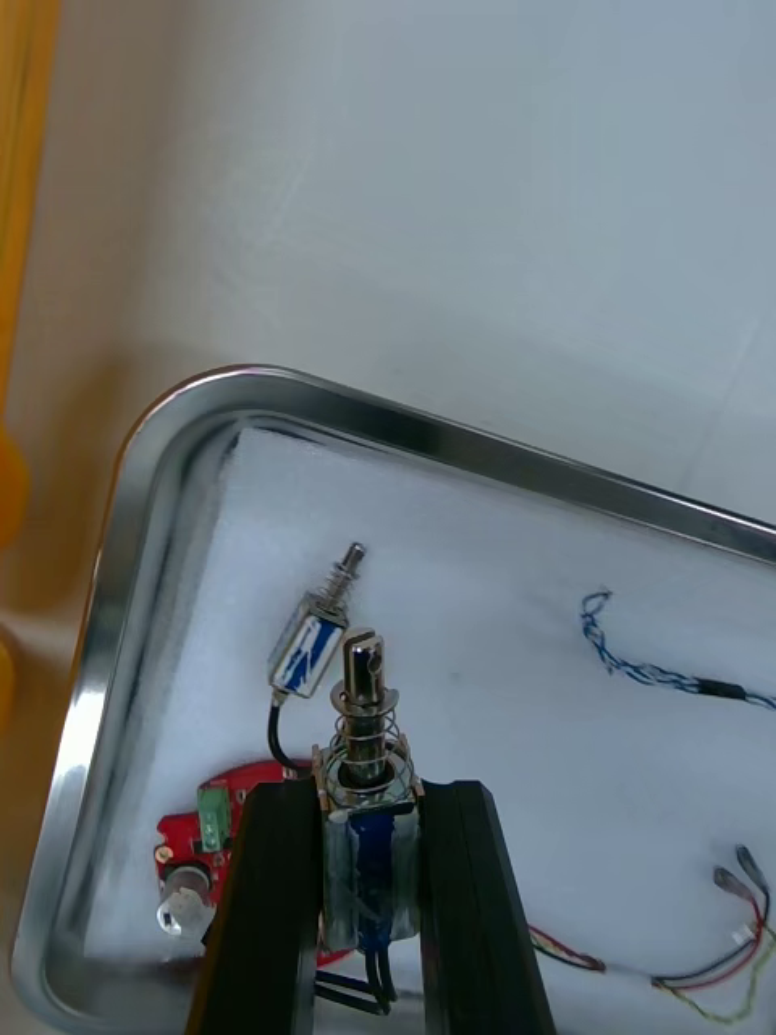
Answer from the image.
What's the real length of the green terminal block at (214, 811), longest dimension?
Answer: Somewhere around 23 mm.
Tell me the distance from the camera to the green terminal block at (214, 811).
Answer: 225 mm or so.
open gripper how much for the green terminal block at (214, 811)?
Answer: About 11 mm across.
